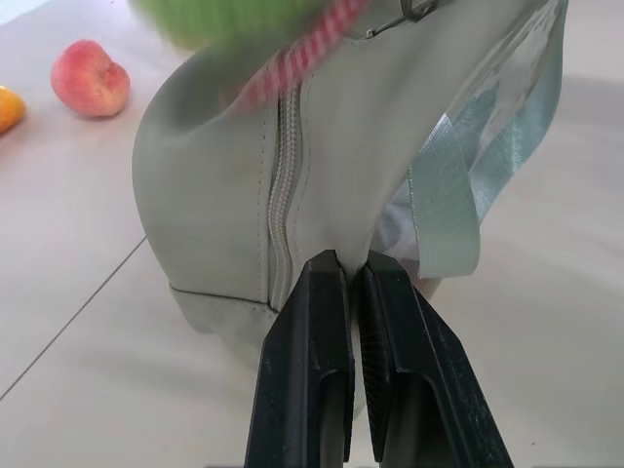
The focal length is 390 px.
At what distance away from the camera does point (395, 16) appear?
86mm

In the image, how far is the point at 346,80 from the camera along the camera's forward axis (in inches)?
3.63

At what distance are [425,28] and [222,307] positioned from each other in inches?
4.37

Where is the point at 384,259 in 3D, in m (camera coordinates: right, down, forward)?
(0.016, 0.006, 0.088)

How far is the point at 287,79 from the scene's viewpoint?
3.81 inches

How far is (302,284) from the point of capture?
78 mm

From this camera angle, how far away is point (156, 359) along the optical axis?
20.7 cm

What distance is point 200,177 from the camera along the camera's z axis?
0.384ft

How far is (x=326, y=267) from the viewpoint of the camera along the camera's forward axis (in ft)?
0.277

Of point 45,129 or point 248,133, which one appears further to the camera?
point 45,129

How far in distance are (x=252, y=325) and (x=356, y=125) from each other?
8.8cm

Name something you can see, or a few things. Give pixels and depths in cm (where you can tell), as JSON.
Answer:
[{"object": "peach", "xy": [91, 80], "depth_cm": 31.3}, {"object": "zipper", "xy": [284, 185], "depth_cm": 10.7}, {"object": "striped red-and-white cord", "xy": [301, 64]}]

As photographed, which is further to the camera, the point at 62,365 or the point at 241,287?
the point at 62,365

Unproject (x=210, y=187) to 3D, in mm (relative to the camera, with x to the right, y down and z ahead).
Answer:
(-31, -14, 117)

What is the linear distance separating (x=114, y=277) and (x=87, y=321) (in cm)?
3.1

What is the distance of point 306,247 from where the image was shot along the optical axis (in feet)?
0.360

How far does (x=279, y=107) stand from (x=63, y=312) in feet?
0.683
